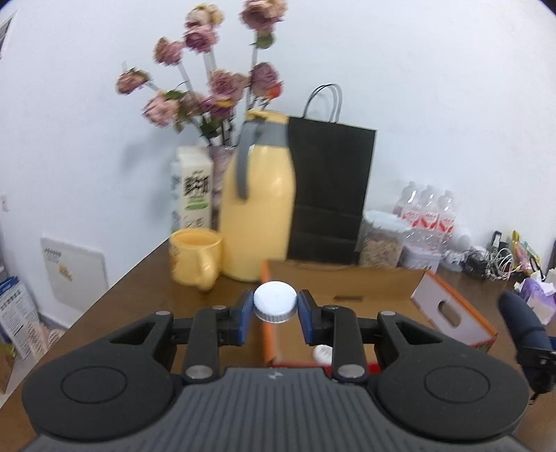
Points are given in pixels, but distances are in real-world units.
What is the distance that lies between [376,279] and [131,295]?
1.423ft

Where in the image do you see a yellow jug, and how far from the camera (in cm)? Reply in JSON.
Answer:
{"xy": [259, 216], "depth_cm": 44.8}

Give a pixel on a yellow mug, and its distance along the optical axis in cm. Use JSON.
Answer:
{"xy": [195, 259], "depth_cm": 41.7}

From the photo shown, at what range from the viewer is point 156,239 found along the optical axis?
75.9cm

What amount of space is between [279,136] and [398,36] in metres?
0.519

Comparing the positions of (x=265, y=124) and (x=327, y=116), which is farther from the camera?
(x=327, y=116)

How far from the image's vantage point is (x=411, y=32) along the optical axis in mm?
505

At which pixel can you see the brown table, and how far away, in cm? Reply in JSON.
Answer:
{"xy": [139, 296], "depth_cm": 38.1}

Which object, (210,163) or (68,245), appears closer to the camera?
(210,163)

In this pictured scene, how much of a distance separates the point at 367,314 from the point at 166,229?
0.613 meters

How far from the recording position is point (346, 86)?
0.586 m

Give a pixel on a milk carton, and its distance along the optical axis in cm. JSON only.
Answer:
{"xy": [191, 191], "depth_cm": 51.9}

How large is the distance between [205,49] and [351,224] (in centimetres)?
48.5

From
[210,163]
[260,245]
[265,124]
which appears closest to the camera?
[265,124]

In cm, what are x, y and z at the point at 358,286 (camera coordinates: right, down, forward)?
(15.0, 9.8, 45.1)

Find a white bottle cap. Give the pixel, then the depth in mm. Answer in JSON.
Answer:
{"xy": [275, 301], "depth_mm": 135}

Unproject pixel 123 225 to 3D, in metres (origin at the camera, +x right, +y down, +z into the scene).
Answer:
(-0.507, -0.023, 0.754)

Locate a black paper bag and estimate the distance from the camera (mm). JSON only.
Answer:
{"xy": [330, 188], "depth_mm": 567}

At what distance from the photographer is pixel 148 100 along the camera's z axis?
628 millimetres

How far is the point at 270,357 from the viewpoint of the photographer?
0.713 feet

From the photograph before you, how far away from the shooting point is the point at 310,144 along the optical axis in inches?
21.62

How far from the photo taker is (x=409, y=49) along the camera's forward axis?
52.7cm

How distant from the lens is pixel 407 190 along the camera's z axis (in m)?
0.645
